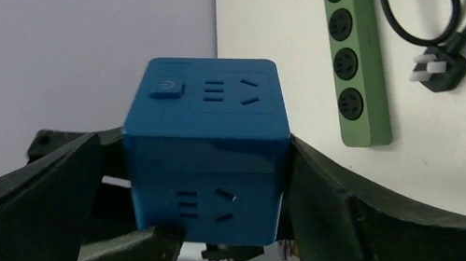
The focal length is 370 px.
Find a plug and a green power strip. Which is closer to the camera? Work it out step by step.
Plug: at (441, 69), depth ≈ 31.2 cm
Green power strip: at (361, 100), depth ≈ 38.9 cm
Compare the depths: 31.2 < 38.9
Closer: plug
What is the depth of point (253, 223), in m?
0.143
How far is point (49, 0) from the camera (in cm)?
69.6
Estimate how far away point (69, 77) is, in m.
0.717
